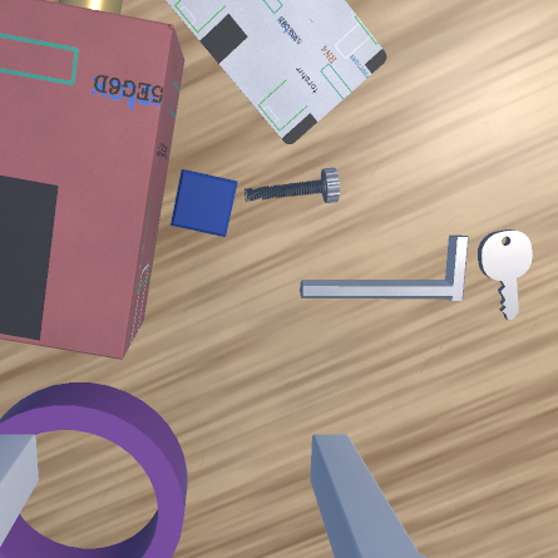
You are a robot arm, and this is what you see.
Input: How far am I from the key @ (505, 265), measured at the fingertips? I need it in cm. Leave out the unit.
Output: 17.0
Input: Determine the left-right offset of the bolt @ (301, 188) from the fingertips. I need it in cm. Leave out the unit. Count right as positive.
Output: 4.6
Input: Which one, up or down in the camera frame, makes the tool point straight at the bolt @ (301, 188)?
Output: up
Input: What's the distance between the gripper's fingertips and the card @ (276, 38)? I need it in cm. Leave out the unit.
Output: 16.5
